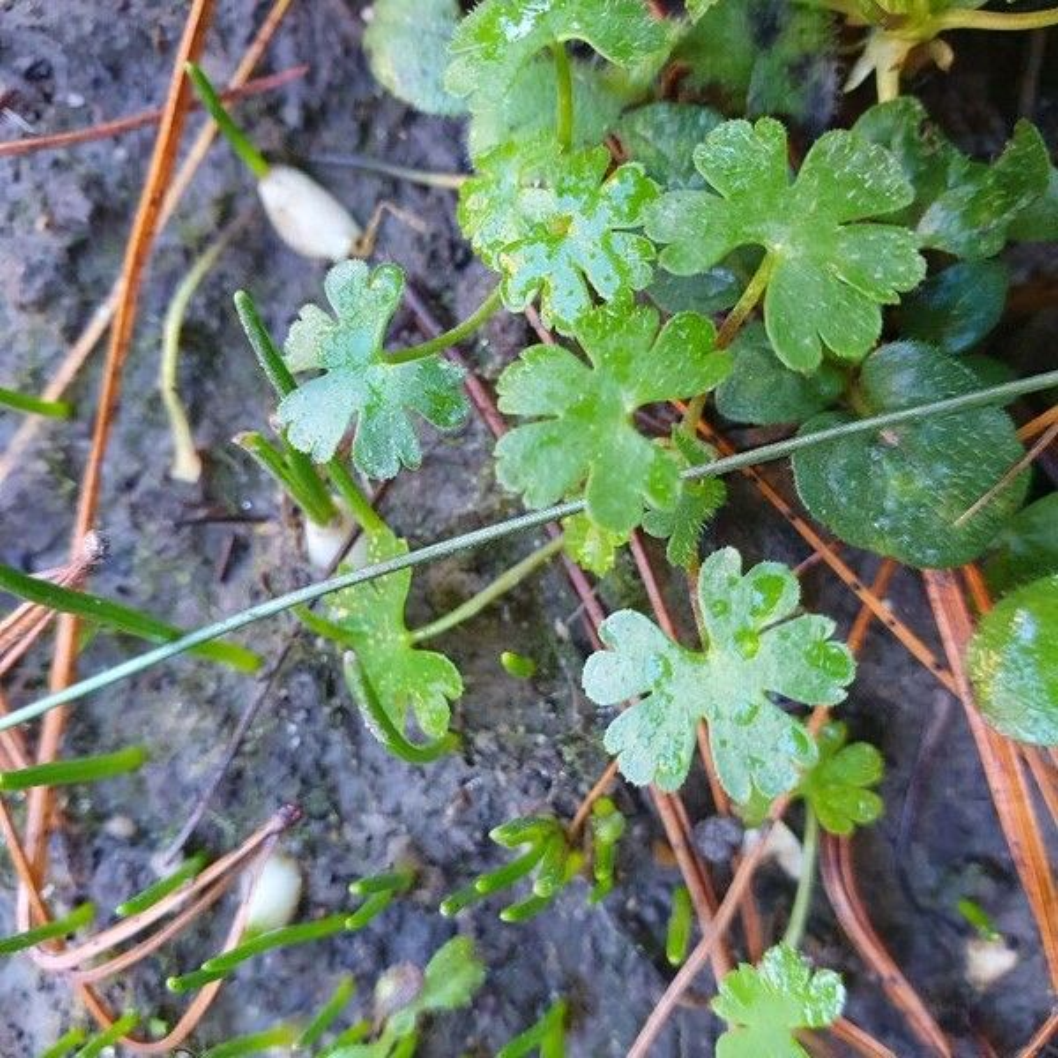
Question: 40 centimeters — is the brown pine needle @ (998, 767) closer than that to the camera? (Y/N)
Answer: Y

Question: 8 centimeters — is the surface at (1002, 762) closer than that to the camera? (Y/N)
Answer: N

Question: 23 centimeters — is the green grass blade @ (161, 887) closer than that to the camera? (Y/N)
Answer: Y

Question: 10 centimeters — is the thin green shoot @ (171, 362) closer than that to the camera? (Y/N)
Answer: N

Question: 20 centimeters — is the pale green leaf @ (799, 235) closer than that to the camera? (Y/N)
Answer: Y

